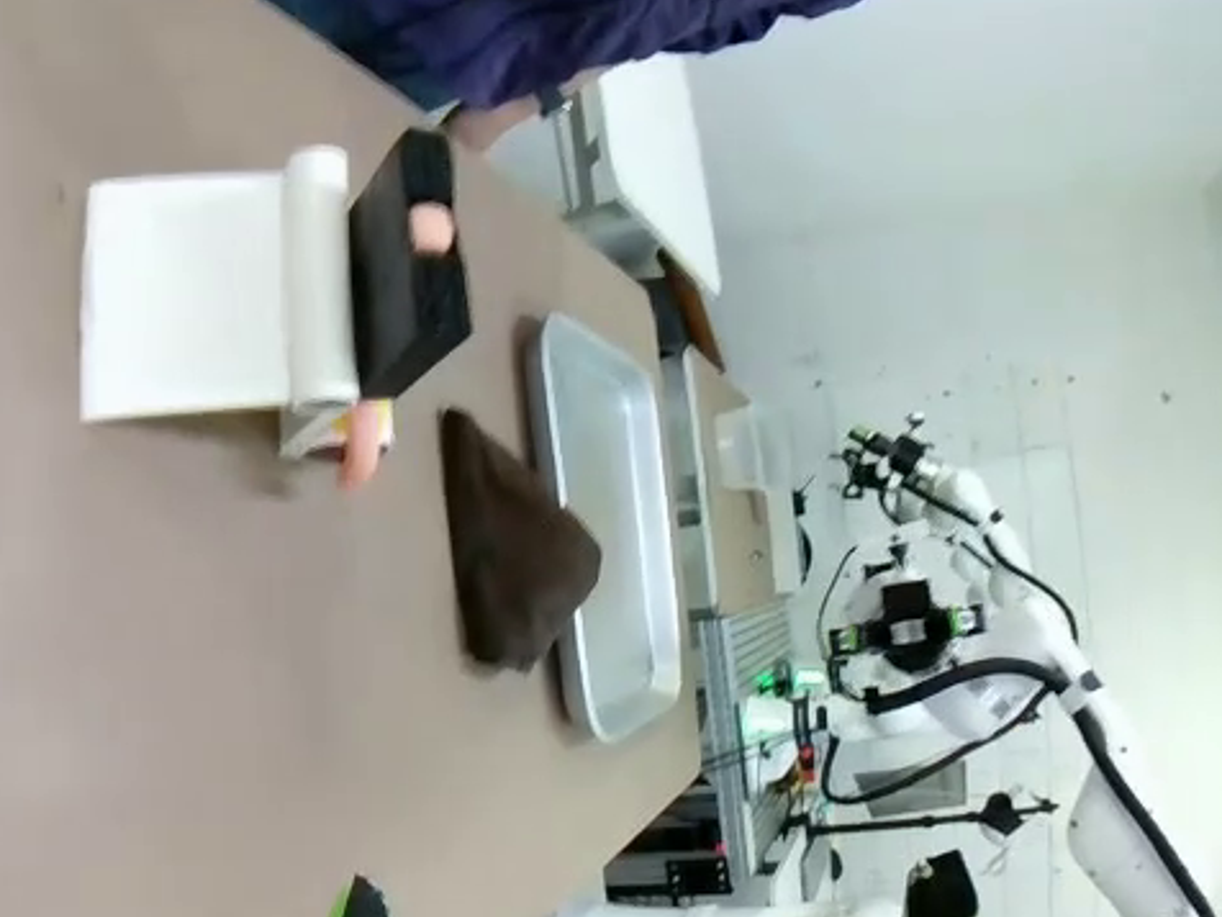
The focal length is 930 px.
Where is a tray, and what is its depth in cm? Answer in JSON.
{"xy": [591, 404], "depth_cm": 87.9}
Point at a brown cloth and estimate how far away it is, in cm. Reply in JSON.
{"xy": [524, 558], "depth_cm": 62.5}
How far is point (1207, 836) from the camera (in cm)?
303.9
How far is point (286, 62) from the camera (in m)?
0.459
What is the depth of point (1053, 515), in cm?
330.2
